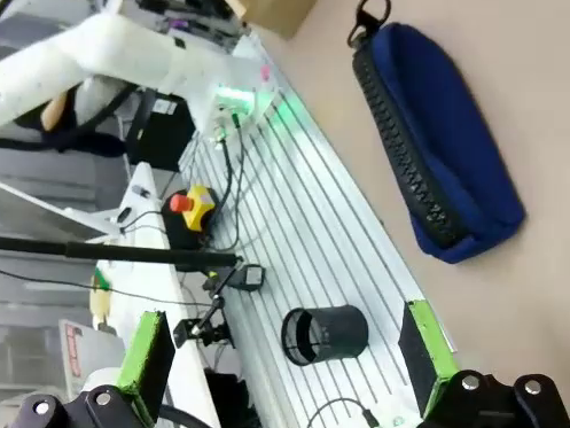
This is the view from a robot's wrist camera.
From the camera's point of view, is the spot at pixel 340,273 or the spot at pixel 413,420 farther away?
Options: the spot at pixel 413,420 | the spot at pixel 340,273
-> the spot at pixel 340,273
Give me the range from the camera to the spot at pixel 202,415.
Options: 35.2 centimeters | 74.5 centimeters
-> 74.5 centimeters
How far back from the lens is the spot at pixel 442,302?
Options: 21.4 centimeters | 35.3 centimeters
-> 35.3 centimeters
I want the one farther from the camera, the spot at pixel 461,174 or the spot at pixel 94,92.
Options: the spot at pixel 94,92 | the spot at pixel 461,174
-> the spot at pixel 94,92
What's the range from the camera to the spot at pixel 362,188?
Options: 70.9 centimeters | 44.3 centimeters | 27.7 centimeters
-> 44.3 centimeters
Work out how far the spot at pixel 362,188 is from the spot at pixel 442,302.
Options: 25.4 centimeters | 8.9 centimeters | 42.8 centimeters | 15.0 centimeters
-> 15.0 centimeters
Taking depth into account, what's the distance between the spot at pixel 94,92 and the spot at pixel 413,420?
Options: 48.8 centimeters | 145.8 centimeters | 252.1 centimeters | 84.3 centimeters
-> 252.1 centimeters
